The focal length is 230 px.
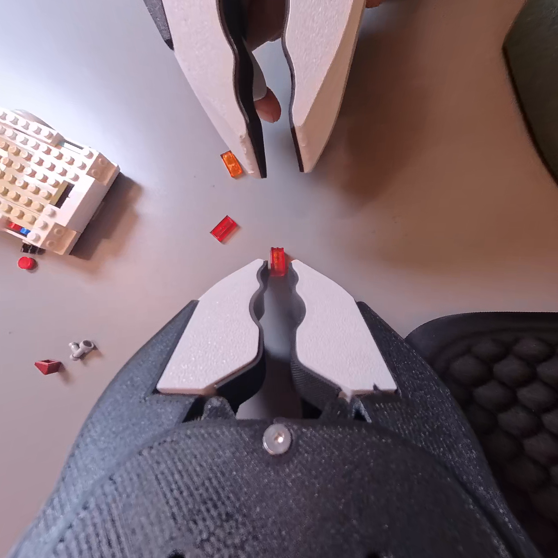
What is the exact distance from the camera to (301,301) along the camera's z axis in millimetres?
96

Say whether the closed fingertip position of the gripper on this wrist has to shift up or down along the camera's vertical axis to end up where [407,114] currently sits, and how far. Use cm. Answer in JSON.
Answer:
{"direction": "up", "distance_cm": 10.5}

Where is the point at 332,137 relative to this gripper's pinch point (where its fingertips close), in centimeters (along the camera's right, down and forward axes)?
(3.7, -8.9, 1.7)

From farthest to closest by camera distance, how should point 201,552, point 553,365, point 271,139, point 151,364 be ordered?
point 271,139
point 553,365
point 151,364
point 201,552

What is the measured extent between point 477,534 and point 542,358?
0.129 meters

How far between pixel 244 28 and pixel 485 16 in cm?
19.7

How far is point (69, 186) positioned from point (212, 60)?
11.6 centimetres

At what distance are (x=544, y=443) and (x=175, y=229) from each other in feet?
0.748

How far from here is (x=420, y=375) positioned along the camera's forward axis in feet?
0.220

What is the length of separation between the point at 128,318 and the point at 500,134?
0.895 feet

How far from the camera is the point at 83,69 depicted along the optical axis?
0.556ft

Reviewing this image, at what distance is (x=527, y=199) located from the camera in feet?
0.502

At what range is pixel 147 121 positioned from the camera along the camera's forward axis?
0.536 ft

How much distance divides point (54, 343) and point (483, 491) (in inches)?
7.84

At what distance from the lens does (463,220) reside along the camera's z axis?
0.496ft

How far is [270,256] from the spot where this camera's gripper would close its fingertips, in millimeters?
8

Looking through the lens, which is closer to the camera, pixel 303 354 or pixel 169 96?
pixel 303 354

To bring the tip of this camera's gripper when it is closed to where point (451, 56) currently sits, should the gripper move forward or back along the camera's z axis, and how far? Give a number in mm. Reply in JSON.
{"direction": "forward", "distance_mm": 26}

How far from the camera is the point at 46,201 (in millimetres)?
134

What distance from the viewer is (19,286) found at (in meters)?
0.146

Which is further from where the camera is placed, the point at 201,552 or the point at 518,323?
the point at 518,323

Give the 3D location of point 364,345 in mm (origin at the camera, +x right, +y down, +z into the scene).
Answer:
(28, 22, 76)

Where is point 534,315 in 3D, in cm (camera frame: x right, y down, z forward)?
(14.3, 2.0, 13.1)

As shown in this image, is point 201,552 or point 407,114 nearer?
point 201,552

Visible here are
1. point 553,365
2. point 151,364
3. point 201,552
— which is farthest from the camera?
point 553,365

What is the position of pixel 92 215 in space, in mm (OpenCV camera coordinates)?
(-121, -41, 152)

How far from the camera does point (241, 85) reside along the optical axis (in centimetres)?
9.2
